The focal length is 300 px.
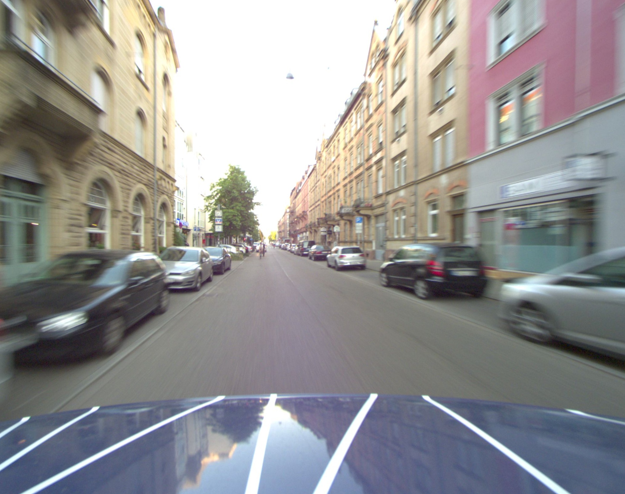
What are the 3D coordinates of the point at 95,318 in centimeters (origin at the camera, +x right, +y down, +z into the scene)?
(-285, 94, 353)

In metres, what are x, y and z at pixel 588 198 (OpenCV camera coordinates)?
(7.49, -1.35, 9.31)

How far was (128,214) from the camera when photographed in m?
11.8

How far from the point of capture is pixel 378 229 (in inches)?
1004

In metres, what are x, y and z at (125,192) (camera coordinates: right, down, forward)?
(-7.89, -2.26, 11.46)

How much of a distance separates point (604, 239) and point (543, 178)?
2743 millimetres

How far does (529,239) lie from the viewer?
11.5 metres

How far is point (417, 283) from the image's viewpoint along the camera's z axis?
29.5ft

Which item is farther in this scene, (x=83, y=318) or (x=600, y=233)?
(x=600, y=233)

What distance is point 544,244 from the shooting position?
41.8 ft

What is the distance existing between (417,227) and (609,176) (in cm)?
1007

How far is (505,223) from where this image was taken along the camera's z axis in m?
12.5

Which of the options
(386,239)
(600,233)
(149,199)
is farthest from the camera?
(386,239)

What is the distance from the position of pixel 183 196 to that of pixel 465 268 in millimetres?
32799

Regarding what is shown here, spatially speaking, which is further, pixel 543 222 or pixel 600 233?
pixel 543 222

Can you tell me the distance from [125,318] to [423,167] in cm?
1746

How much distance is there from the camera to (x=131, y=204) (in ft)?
39.8

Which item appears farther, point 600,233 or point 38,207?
point 600,233

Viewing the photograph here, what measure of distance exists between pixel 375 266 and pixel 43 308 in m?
18.4

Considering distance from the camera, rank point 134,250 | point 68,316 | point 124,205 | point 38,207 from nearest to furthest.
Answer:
point 68,316 < point 38,207 < point 124,205 < point 134,250

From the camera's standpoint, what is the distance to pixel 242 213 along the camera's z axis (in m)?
34.8

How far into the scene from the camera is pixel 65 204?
25.7ft

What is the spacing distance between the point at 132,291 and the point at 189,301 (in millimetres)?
4179
